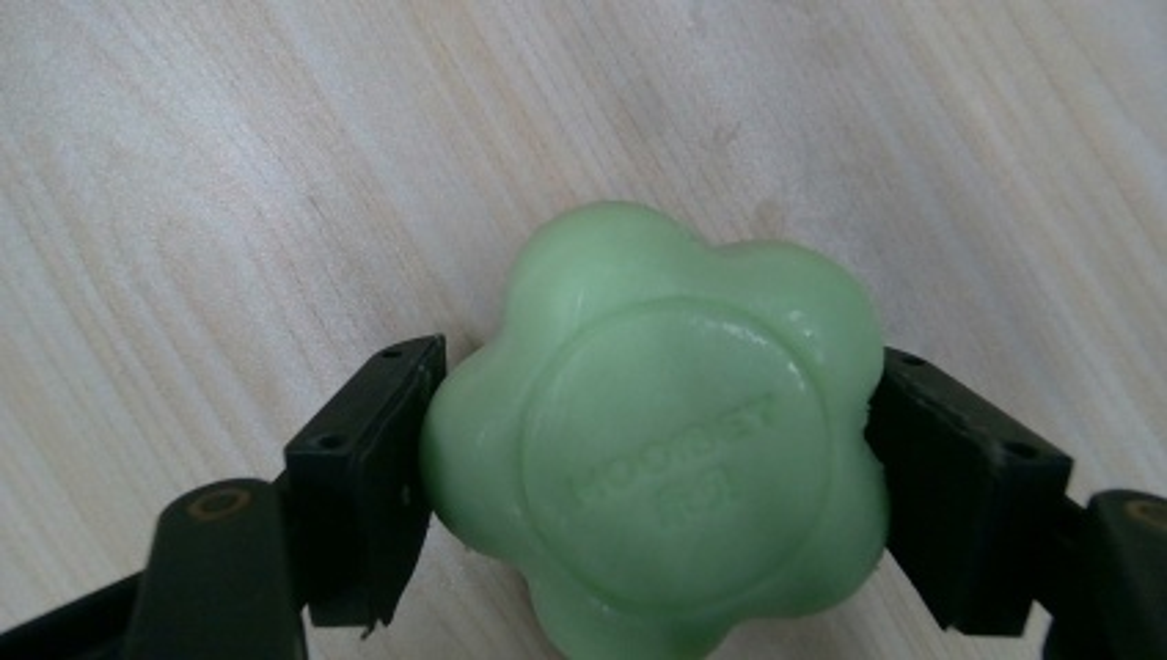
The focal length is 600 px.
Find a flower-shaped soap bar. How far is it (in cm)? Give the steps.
Position in the image: (650, 463)
Edges: (425, 430), (860, 430)
Span in the image = 860 - 425 = 435 px
Real span ~ 5.1 cm
Distance = focal length * real span / span in the image = 600 * 5.1 / 435 = 7.0 cm
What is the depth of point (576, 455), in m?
0.068
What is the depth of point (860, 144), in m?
0.107
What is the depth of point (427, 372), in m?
0.083
